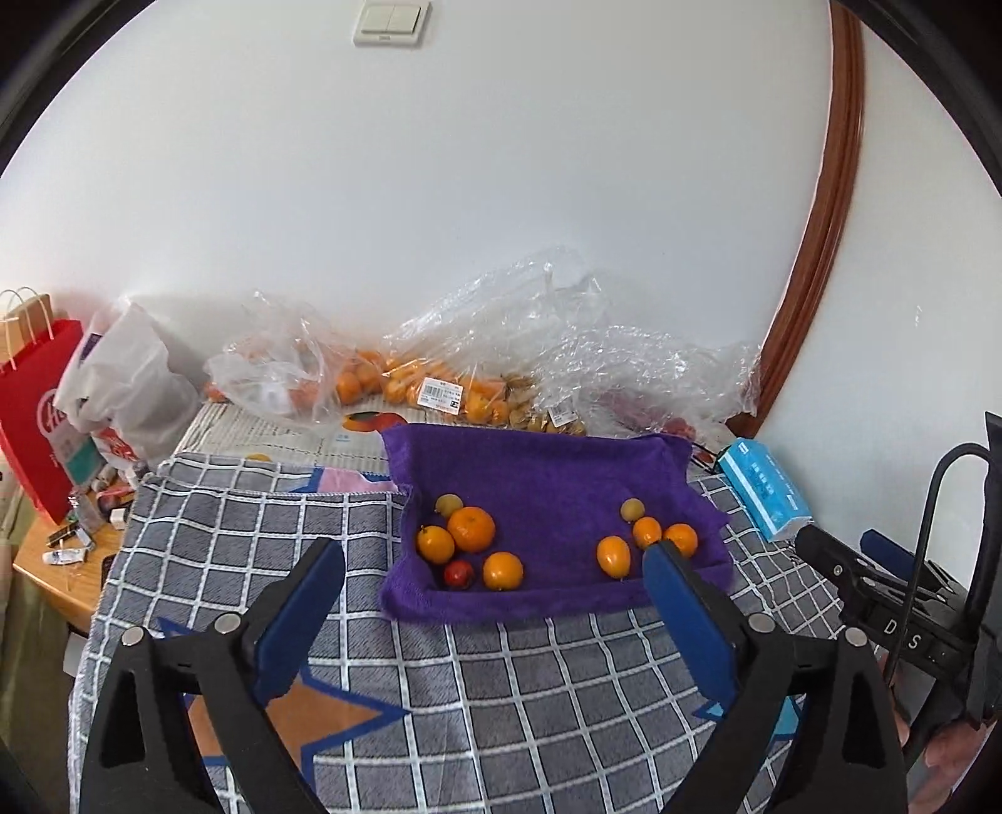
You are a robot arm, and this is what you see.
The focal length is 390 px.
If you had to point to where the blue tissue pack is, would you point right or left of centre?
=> right
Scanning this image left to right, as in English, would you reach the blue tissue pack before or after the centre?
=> after
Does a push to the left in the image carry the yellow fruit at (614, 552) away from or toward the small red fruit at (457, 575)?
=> toward
